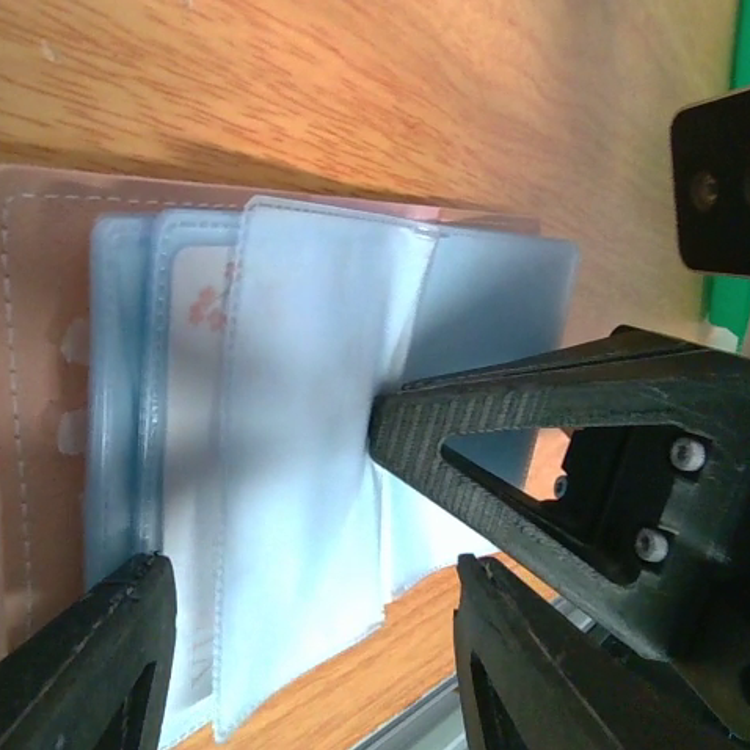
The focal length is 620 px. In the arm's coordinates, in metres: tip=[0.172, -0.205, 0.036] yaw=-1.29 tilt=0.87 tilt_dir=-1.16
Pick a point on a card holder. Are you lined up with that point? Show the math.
Card holder: at (284, 471)
Spot straight below the gripper: (234, 541)
Offset right in the image ≈ 0.013 m
Offset up in the image ≈ 0.009 m
Image right, in the arm's axes = (cos(yaw), sin(yaw)) = (cos(-1.29), sin(-1.29)) = (0.277, -0.961)
Image up, in the arm's axes = (-sin(yaw), cos(yaw)) = (0.961, 0.277)
Move = offset right × image right + offset up × image up = 0.013 × (0.277, -0.961) + 0.009 × (0.961, 0.277) = (0.012, -0.010) m
Target = tip + move = (0.172, -0.205) + (0.012, -0.010) = (0.184, -0.215) m
Length of the move = √(0.012² + (-0.010)²) = 0.016 m
Lined up (within 0.02 m)? 0.016 < 0.02, so yes
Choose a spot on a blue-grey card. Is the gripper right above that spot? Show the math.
Blue-grey card: at (496, 306)
Spot straight below the gripper: (234, 541)
Offset right in the image ≈ 0.079 m
Offset up in the image ≈ 0.028 m
Image right, in the arm's axes = (cos(yaw), sin(yaw)) = (cos(-1.29), sin(-1.29)) = (0.277, -0.961)
Image up, in the arm's axes = (-sin(yaw), cos(yaw)) = (0.961, 0.277)
Move = offset right × image right + offset up × image up = 0.079 × (0.277, -0.961) + 0.028 × (0.961, 0.277) = (0.049, -0.068) m
Target = tip + move = (0.172, -0.205) + (0.049, -0.068) = (0.221, -0.273) m
Length of the move = √(0.049² + (-0.068)²) = 0.084 m
Lined up (within 0.02 m)? 0.084 ≥ 0.02, so no
